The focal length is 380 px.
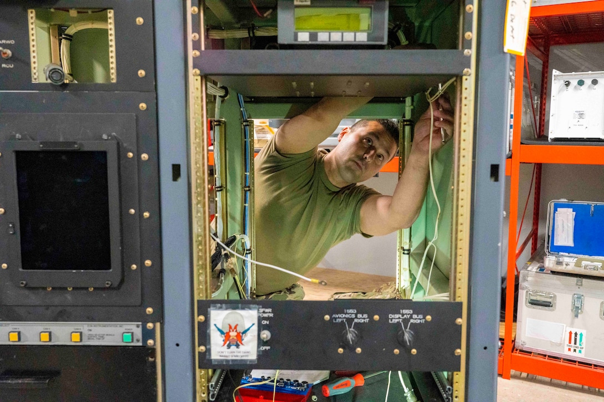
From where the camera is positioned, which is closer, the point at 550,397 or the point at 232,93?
the point at 232,93

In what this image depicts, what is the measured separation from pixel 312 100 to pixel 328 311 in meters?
0.73

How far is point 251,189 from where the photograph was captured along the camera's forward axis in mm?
1278

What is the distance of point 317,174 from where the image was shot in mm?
1521

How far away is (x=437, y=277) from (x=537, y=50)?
207 cm

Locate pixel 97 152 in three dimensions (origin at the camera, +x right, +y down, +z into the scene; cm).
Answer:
(-41, -10, 77)

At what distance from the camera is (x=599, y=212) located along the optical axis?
1826 millimetres

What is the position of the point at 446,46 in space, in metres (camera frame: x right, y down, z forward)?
(0.37, -0.39, 0.96)

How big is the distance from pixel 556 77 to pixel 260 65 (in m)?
1.74

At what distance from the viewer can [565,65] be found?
2.57 m

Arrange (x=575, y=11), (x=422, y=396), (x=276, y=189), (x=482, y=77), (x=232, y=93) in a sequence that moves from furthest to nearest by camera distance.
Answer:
(x=575, y=11) → (x=276, y=189) → (x=232, y=93) → (x=422, y=396) → (x=482, y=77)

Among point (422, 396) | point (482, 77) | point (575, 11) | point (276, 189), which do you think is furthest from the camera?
point (575, 11)

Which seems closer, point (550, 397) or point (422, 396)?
point (422, 396)

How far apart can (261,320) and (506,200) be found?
222cm

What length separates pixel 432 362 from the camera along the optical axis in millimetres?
785

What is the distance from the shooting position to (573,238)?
6.19 feet

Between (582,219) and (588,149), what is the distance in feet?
1.17

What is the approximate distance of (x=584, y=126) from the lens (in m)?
1.79

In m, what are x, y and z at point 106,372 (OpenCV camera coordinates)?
(-0.42, 0.37, 0.81)

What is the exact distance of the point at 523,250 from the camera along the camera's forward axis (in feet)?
9.14

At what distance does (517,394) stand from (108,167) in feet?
6.79

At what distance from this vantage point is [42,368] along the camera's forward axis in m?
0.82
